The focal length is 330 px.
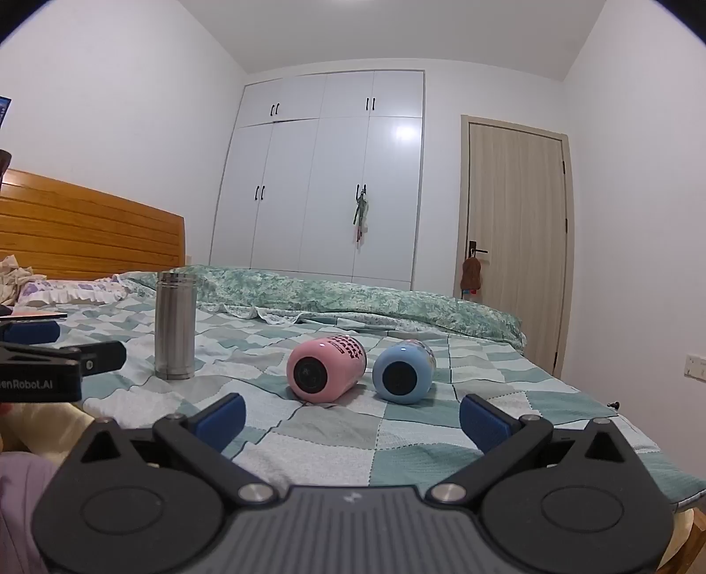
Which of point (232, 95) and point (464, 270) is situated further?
point (232, 95)

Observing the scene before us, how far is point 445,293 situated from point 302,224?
3.841ft

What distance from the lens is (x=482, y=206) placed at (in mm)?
2132

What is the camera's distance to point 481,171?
6.941ft

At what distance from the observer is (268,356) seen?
56.9 centimetres

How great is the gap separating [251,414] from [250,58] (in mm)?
3265

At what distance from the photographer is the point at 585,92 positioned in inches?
60.58

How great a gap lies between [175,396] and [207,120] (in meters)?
2.72

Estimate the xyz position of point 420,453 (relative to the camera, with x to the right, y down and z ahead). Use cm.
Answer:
(5.3, 10.9, 24.8)

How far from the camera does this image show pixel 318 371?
37.8cm

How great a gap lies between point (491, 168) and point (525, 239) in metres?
0.58

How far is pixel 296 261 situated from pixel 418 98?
165.3 centimetres

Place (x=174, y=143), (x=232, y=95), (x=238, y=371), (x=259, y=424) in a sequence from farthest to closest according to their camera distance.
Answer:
(x=232, y=95) → (x=174, y=143) → (x=238, y=371) → (x=259, y=424)

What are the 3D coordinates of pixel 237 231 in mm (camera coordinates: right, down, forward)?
(-973, -722, 2518)

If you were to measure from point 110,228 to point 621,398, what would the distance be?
2971 millimetres

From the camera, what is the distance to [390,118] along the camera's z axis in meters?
2.23

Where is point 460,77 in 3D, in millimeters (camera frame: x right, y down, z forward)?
(878, -2016, 2090)

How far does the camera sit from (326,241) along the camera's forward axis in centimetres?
236.8

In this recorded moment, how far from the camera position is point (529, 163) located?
6.671 feet

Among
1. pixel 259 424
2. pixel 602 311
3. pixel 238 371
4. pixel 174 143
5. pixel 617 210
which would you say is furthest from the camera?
pixel 174 143

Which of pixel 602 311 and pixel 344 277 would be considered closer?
pixel 602 311

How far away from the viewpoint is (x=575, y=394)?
0.38 m

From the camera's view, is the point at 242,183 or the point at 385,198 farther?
the point at 242,183
